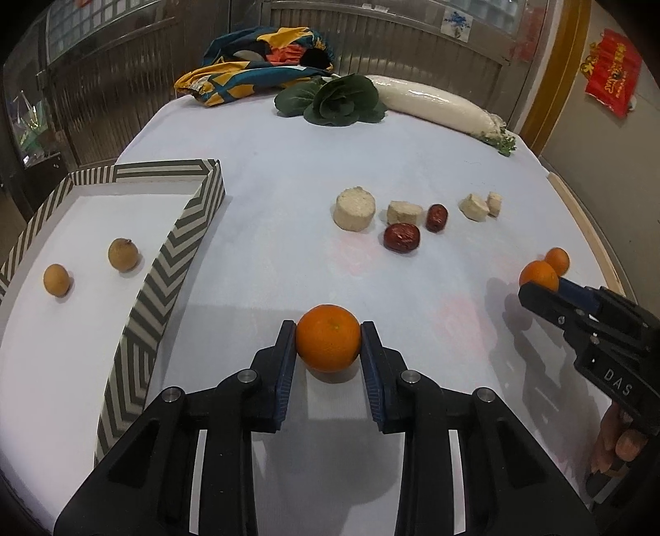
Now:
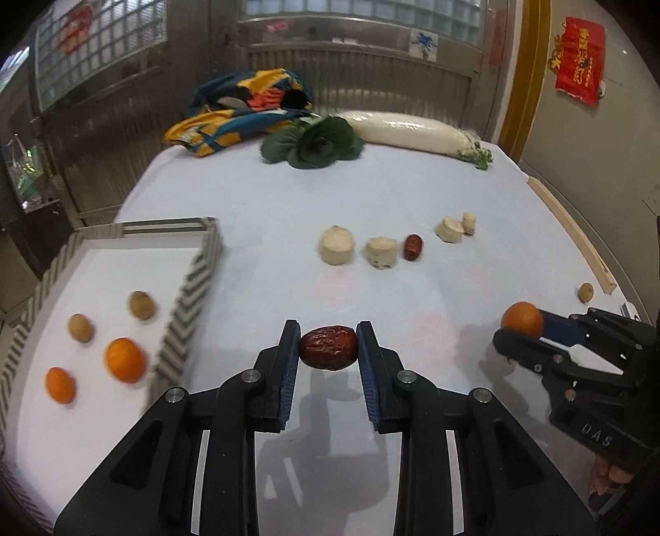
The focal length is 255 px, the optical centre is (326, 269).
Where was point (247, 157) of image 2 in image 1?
[260, 109]
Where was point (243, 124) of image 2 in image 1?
[258, 76]
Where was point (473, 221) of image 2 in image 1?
[499, 202]
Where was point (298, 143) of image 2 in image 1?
[316, 98]
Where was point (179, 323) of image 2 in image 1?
[162, 277]
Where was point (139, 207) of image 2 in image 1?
[137, 153]
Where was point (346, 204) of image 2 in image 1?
[366, 165]
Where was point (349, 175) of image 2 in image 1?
[369, 137]
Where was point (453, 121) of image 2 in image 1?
[478, 104]
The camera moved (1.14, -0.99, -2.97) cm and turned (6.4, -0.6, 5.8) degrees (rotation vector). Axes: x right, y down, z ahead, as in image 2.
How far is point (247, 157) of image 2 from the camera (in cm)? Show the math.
In image 1: (260, 109)
Lens distortion: too large to triangulate
Depth ≈ 39.1 cm
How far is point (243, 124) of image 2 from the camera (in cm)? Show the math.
In image 1: (258, 76)
Lens distortion: too large to triangulate
Depth ≈ 40.0 cm
